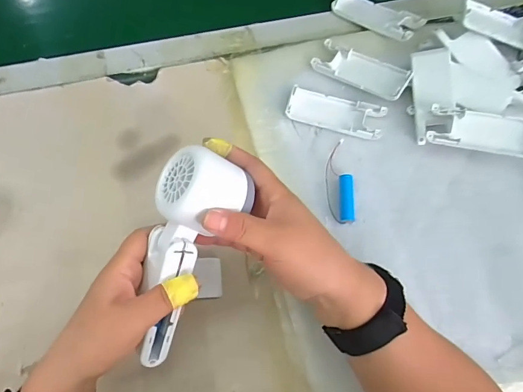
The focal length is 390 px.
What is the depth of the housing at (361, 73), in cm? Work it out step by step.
Edges: (312, 58), (401, 93)
True size: about 10.8 cm
Size in the image = sqrt((401 - 312)^2 + (93 - 58)^2) = 96 px
Depth = focal length * true size / size in the image = 390 * 10.8 / 96 = 43.9 cm
